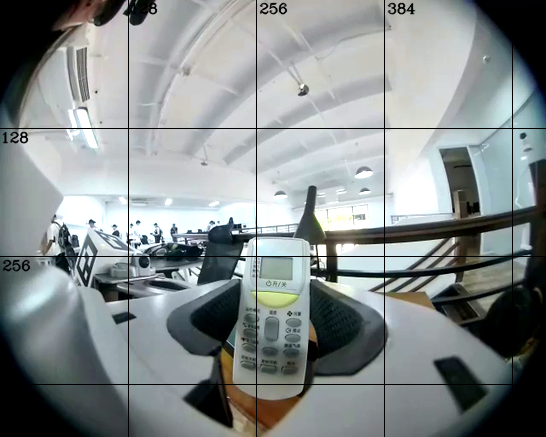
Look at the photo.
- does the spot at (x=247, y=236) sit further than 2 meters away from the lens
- no
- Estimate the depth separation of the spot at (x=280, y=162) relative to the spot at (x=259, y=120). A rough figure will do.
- approx. 1.7 meters
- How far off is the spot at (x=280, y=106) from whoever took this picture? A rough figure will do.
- approx. 2.5 meters
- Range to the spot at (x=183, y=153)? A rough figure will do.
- approx. 3.3 meters
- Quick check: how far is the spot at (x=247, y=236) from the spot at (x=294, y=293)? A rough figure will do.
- approx. 1.0 meters
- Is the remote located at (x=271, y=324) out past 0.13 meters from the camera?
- no
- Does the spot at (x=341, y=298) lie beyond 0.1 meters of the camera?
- no
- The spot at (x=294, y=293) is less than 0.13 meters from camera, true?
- yes
